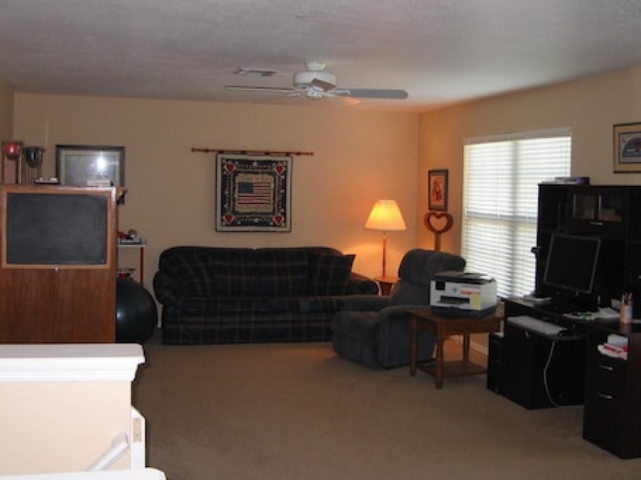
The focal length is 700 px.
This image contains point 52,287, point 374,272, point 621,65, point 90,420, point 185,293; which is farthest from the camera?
point 374,272

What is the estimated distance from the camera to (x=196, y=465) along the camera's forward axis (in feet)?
13.0

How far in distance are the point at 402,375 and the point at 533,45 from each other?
2.87 m

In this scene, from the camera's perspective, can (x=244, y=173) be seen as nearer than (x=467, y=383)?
No

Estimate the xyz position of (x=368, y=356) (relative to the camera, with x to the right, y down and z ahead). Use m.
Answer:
(0.40, 0.98, 5.95)

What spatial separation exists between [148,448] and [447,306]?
2571 mm

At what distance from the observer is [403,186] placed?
8.10 meters

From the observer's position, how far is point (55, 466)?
194 centimetres

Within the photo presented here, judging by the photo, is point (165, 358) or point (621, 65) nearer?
point (621, 65)

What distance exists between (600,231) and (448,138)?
283 centimetres

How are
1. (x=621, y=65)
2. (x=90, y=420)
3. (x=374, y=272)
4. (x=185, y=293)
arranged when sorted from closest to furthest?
(x=90, y=420)
(x=621, y=65)
(x=185, y=293)
(x=374, y=272)

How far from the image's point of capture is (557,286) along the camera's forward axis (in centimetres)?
510

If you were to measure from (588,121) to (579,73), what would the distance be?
1.40 ft

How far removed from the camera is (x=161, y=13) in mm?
3416

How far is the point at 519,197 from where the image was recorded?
6.27 m

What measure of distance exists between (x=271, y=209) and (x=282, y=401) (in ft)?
9.75

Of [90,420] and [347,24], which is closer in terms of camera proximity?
[90,420]

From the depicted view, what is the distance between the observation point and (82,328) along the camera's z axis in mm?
3550

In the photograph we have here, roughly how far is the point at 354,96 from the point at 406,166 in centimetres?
346

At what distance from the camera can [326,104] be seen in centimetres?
750

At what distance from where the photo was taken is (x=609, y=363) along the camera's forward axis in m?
4.33

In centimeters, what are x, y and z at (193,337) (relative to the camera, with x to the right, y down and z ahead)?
(-120, 92, 666)

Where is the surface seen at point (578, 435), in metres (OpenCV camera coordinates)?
(1.64, 1.25, 4.57)
